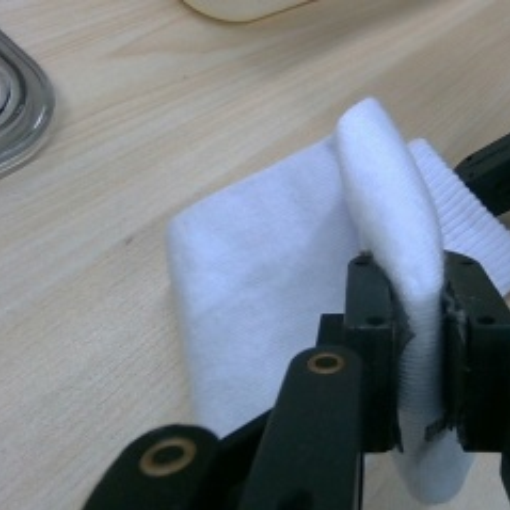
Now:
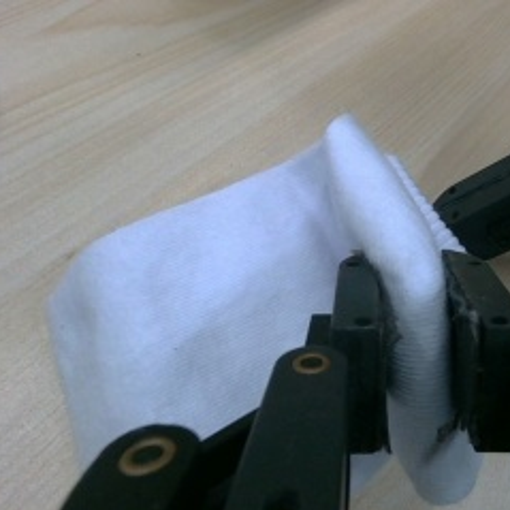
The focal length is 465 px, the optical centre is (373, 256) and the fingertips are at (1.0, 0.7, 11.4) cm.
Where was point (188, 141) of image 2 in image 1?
[227, 150]
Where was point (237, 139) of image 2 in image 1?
[268, 150]
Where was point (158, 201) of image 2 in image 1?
[201, 197]
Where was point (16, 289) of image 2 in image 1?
[84, 266]
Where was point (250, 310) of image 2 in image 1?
[286, 283]
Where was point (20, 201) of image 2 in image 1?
[88, 195]
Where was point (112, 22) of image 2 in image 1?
[163, 49]
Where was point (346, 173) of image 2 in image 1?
[356, 171]
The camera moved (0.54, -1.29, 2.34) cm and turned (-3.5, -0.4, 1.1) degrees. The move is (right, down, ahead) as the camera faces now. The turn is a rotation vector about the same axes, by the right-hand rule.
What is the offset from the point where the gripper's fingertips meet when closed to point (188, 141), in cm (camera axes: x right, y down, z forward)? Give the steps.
Match in image 1: (227, 150)
Lens distortion: small
With the camera's turn undone = (227, 150) rotated by (3.5, 0.4, -1.1) degrees = (226, 123)
Parallax in x = 226 − 188 = 38 px
Pixels from centre = 226 − 373 = -147 px
Depth = (focal length × move right − pixels from centre × move ahead) ÷ parallax = (465 × 0.54 − (-147) × 2.34) ÷ 38 = (251.1 − (-343.98)) ÷ 38 = 595.08 ÷ 38 = 15.7 cm
Right of the camera = (x − centre x) × depth ÷ focal length = (188 − 373) × 15.7 ÷ 465 = -6.2 cm
Down from the camera = (y − centre y) × depth ÷ focal length = (141 − 256) × 15.7 ÷ 465 = -3.9 cm
From the fingertips = (right, down, depth) − fingertips = (-6.2, -3.9, 15.7) − (1.0, 0.7, 11.4) = (-7.2, -4.6, 4.3) cm
Would the fingertips close on that exact spot? no
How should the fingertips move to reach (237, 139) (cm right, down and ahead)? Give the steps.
Match in image 1: (268, 150)
Lens distortion: small
With the camera's turn undone = (268, 150) rotated by (3.5, 0.4, -1.1) degrees = (267, 122)
Parallax in x = 267 − 237 = 30 px
Pixels from centre = 267 − 373 = -106 px
Depth = (focal length × move right − pixels from centre × move ahead) ÷ parallax = (465 × 0.54 − (-106) × 2.34) ÷ 30 = (251.1 − (-248.04)) ÷ 30 = 499.14 ÷ 30 = 16.6 cm
Right of the camera = (x − centre x) × depth ÷ focal length = (237 − 373) × 16.6 ÷ 465 = -4.9 cm
Down from the camera = (y − centre y) × depth ÷ focal length = (139 − 256) × 16.6 ÷ 465 = -4.2 cm
From the fingertips = (right, down, depth) − fingertips = (-4.9, -4.2, 16.6) − (1.0, 0.7, 11.4) = (-5.9, -4.9, 5.2) cm
Would the fingertips close on that exact spot? no
